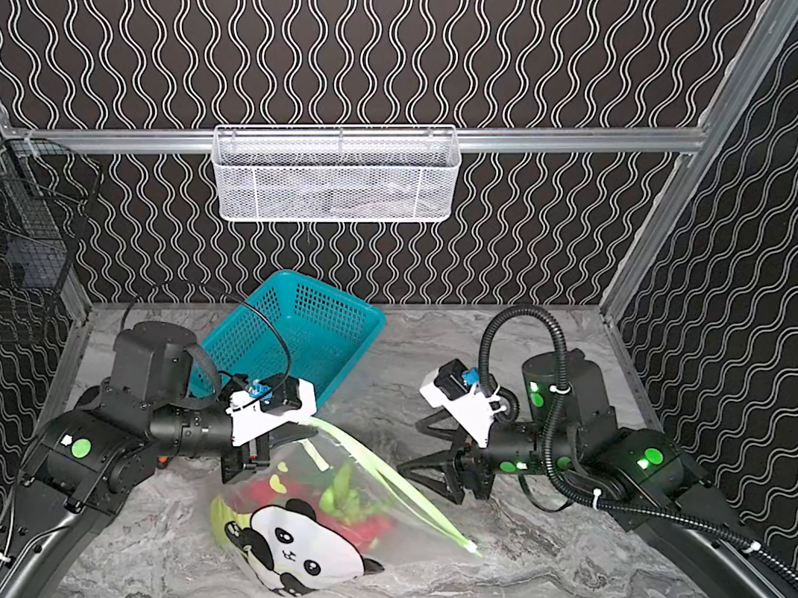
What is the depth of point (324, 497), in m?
0.659
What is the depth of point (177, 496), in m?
0.955
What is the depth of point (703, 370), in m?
0.969
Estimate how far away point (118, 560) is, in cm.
88.6
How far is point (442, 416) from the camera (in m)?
0.669
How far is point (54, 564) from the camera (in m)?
0.426
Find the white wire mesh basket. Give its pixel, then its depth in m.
(337, 174), 1.043 m
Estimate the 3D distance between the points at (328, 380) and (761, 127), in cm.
78.2
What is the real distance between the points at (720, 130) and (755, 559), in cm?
79.3
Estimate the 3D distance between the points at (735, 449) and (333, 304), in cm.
72.2
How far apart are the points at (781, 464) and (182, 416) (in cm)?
84.2
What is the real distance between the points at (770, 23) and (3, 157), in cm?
117.8
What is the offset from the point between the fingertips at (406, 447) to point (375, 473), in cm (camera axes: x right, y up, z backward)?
-4.3, -2.1, 5.2
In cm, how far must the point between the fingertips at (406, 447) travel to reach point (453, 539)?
12.0
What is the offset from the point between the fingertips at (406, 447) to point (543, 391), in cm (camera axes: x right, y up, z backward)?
10.6, 7.5, 14.7
